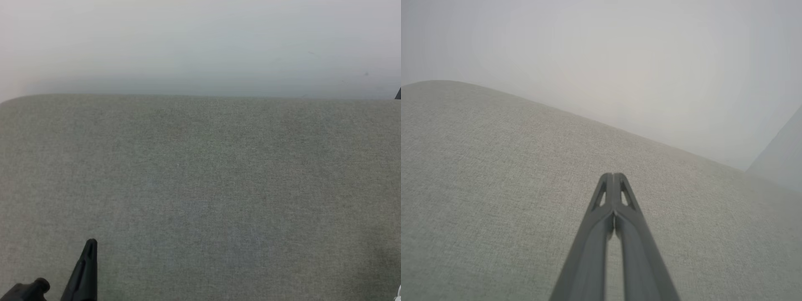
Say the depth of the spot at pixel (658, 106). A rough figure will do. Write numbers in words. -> sixty-three centimetres
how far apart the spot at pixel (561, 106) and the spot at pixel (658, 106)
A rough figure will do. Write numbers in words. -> thirty centimetres
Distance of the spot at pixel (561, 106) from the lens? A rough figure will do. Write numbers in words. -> sixty-three centimetres
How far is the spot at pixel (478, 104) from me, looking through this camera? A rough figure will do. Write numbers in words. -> forty centimetres
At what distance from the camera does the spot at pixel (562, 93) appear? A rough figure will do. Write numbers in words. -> sixty-one centimetres
